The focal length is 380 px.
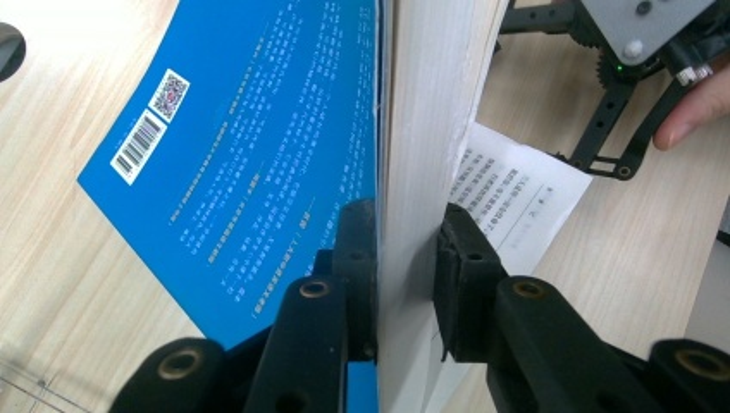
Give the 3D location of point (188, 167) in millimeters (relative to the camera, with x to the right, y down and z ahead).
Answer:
(-111, -24, 234)

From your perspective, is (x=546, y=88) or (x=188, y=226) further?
(x=546, y=88)

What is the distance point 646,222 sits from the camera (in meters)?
0.247

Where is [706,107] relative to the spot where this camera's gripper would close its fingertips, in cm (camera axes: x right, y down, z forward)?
(14.2, -5.2, 5.2)

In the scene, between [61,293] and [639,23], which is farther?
[61,293]

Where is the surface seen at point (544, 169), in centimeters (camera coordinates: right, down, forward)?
(10.5, -2.2, 21.7)

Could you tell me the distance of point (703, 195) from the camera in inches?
9.81

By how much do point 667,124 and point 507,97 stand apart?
10.8 cm

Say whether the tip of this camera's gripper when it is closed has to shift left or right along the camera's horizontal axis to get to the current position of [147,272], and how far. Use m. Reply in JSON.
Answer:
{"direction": "left", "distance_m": 0.154}

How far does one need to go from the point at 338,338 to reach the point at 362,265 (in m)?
0.022

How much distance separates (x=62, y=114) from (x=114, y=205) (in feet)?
0.266

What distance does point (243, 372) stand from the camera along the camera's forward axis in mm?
64

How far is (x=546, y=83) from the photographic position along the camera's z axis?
0.263 meters

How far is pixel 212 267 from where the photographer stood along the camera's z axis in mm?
224

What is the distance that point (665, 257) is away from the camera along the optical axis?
0.797ft

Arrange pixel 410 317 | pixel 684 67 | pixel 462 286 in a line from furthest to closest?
pixel 684 67
pixel 410 317
pixel 462 286

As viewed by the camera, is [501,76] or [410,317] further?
[501,76]

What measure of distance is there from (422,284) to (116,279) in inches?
9.21

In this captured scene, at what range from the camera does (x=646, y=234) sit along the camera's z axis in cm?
24.5

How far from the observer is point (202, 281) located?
228 millimetres

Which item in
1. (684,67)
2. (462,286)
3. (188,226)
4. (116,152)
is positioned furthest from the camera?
(116,152)

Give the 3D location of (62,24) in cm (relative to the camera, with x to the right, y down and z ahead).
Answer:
(-22.4, -13.5, 27.4)

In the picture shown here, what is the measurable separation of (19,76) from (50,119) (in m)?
0.042

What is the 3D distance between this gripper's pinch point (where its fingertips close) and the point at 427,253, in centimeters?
2.0

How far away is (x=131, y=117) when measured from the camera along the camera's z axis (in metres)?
0.255

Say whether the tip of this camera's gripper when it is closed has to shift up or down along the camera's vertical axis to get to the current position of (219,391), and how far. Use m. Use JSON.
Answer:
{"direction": "down", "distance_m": 0.020}

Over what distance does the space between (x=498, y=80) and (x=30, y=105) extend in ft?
1.096
